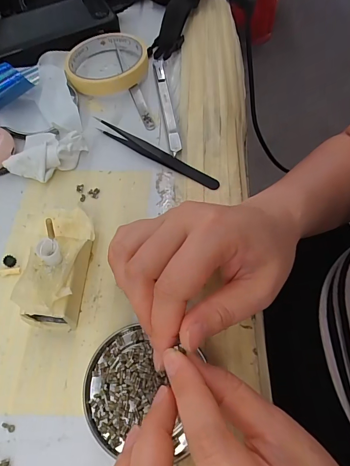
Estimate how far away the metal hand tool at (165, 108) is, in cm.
32.1
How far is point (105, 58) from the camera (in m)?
0.335
